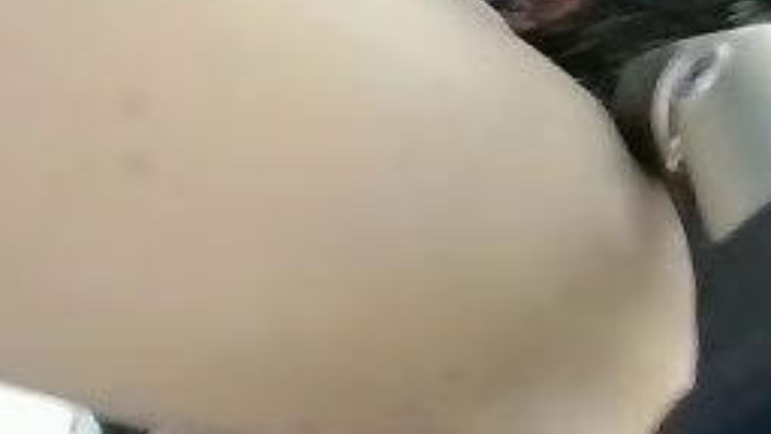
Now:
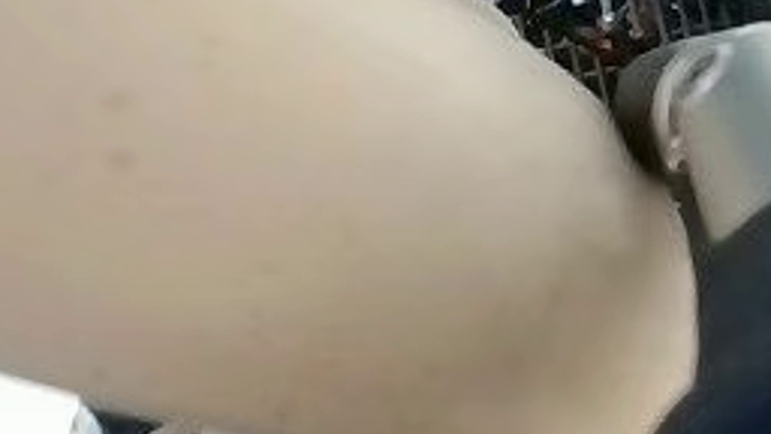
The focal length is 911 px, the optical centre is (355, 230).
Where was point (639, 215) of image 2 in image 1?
moved
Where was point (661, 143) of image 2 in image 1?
on the gripper
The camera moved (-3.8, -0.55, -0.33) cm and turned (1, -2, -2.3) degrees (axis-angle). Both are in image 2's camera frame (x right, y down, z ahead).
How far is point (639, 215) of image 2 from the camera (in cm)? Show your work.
Match in image 1: it moved, so can't triangulate
Estimated depth ≈ 8.7 cm
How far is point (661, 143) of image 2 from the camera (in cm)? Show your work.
Match in image 1: it moves with the camera, so can't triangulate
Estimated depth ≈ 8.7 cm
